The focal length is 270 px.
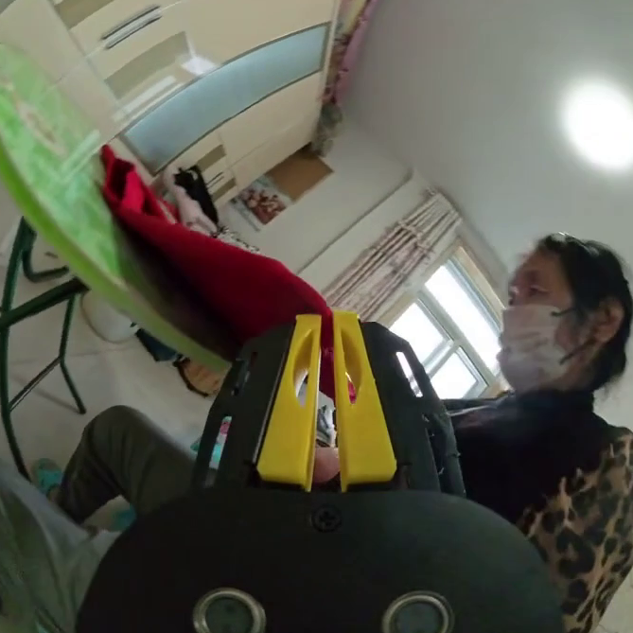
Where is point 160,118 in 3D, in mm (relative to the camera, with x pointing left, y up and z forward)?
(1029, 1306, 1280)

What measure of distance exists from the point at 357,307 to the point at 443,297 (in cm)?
160.4

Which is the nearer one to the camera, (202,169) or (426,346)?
(202,169)

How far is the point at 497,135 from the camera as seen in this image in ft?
6.335

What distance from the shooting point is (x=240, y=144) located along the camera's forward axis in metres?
2.168

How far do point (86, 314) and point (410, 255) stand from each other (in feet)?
11.189

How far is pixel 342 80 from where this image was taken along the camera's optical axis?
2.260 m

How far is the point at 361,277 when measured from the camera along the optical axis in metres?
2.994

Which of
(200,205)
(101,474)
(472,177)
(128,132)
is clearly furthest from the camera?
(472,177)

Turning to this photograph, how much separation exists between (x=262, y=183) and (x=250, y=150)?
888 mm

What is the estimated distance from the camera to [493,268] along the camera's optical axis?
3.406 m

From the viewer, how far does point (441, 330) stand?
3756mm

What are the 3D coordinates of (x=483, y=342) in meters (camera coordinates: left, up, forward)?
(-2.696, -0.413, 3.808)

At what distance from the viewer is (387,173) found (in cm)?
340.7

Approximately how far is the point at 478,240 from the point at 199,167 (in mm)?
3648

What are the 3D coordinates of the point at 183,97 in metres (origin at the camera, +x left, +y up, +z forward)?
(0.877, 1.442, 1.262)

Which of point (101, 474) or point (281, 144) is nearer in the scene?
point (101, 474)

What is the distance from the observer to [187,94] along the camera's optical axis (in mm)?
1264

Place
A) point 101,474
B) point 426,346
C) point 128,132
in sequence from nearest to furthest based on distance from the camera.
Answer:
point 101,474, point 128,132, point 426,346

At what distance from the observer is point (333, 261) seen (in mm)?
3221

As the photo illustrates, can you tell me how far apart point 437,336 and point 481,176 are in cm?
233.7

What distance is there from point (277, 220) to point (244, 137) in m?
1.270

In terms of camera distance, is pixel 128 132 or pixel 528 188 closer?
pixel 128 132
